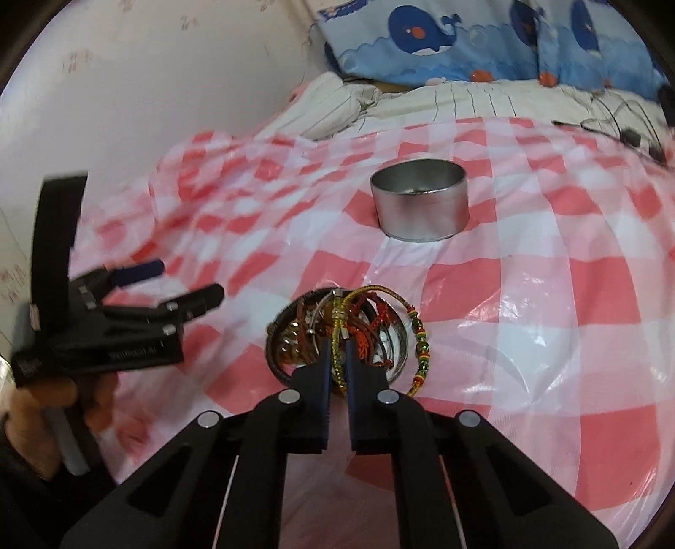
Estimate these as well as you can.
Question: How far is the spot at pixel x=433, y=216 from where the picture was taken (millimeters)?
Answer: Somewhere near 212 millimeters.

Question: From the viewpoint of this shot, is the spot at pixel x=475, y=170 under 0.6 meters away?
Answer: Yep.

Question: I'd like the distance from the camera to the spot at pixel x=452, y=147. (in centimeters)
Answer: Maybe 33.5 centimeters.

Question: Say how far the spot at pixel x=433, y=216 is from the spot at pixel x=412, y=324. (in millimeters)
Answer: 108 millimeters

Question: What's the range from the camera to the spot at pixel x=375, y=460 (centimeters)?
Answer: It's about 10.2 centimeters away.

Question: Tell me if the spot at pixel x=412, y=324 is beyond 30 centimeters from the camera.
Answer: Nope.

